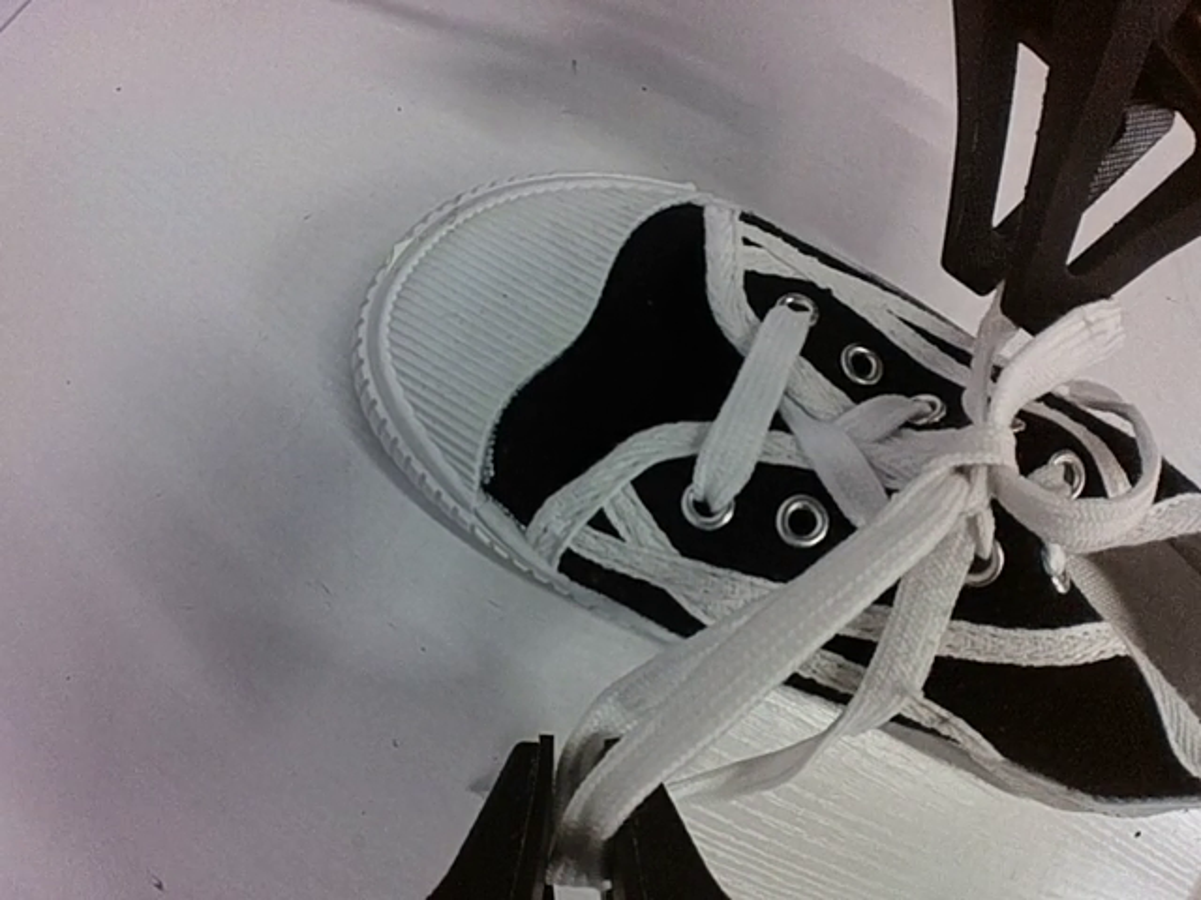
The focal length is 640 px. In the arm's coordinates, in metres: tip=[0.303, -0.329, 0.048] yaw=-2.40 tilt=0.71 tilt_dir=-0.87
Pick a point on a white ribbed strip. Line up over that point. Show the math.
White ribbed strip: pixel (498, 289)
Where the gripper would land: (586, 761)
Gap right in the picture ≈ -0.016 m
Gap up in the picture ≈ 0.086 m
Picture right, in the arm's axes = (cos(yaw), sin(yaw)) = (cos(-2.40), sin(-2.40)) = (-0.737, -0.675)
Picture up, in the arm's axes = (-sin(yaw), cos(yaw)) = (0.675, -0.737)
Move = gap right · picture right + gap up · picture up = -0.016 · (-0.737, -0.675) + 0.086 · (0.675, -0.737) = (0.070, -0.053) m
Goal = tip + move = (0.303, -0.329) + (0.070, -0.053) = (0.373, -0.382) m
Distance to move = √(0.070² + (-0.053)²) = 0.088 m
Lined up before moving (within 0.02 m)? 0.088 ≥ 0.02, so no
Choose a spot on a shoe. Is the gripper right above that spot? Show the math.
Shoe: pixel (682, 413)
Where the gripper would land: (586, 761)
Gap right in the picture ≈ 0.017 m
Gap up in the picture ≈ 0.059 m
Picture right, in the arm's axes = (cos(yaw), sin(yaw)) = (cos(-2.40), sin(-2.40)) = (-0.737, -0.675)
Picture up, in the arm's axes = (-sin(yaw), cos(yaw)) = (0.675, -0.737)
Move = gap right · picture right + gap up · picture up = 0.017 · (-0.737, -0.675) + 0.059 · (0.675, -0.737) = (0.027, -0.055) m
Goal = tip + move = (0.303, -0.329) + (0.027, -0.055) = (0.330, -0.384) m
Distance to move = √(0.027² + (-0.055)²) = 0.061 m
Lined up (within 0.02 m)? 0.061 ≥ 0.02, so no
